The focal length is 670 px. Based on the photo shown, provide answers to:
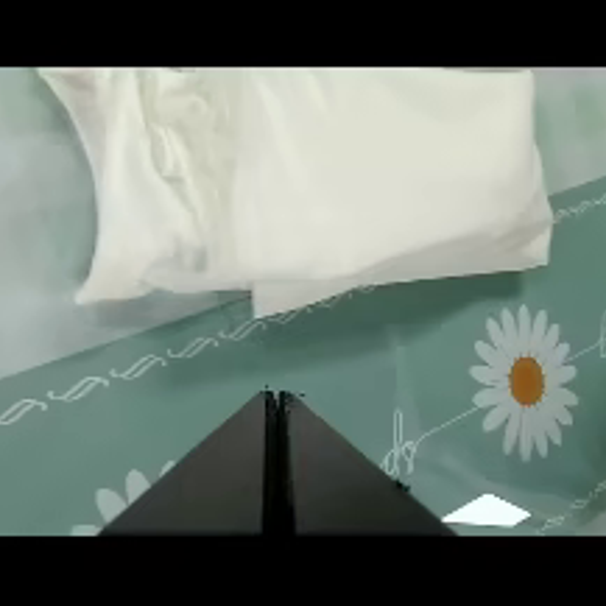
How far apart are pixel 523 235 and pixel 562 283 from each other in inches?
3.25

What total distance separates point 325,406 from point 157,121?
201 millimetres

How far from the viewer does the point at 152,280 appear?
1.233ft

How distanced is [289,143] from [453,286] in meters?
0.16

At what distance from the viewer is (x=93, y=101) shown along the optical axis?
0.37 m

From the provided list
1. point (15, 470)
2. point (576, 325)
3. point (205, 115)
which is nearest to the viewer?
point (15, 470)

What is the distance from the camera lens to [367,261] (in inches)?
16.96

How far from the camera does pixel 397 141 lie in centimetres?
44.9

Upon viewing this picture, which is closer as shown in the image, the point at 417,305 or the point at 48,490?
the point at 48,490

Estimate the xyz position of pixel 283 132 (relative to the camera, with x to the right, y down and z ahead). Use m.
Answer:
(-0.012, -0.108, 0.428)

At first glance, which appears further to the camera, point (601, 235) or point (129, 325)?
point (601, 235)

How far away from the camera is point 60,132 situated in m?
0.36

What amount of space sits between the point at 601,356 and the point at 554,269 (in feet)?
0.29

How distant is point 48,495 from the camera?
1.106 ft

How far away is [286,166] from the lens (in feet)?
1.40

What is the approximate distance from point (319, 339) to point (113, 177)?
0.16 metres

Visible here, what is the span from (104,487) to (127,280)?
0.11m

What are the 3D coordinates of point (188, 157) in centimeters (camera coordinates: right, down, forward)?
(-6.7, -8.5, 39.4)

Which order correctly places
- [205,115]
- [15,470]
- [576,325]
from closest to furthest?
[15,470] < [205,115] < [576,325]

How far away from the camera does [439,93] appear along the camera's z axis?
464 millimetres

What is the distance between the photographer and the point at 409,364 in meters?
0.47

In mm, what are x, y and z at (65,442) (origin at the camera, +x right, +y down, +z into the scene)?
(-123, 72, 344)

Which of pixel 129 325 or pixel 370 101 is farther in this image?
pixel 370 101
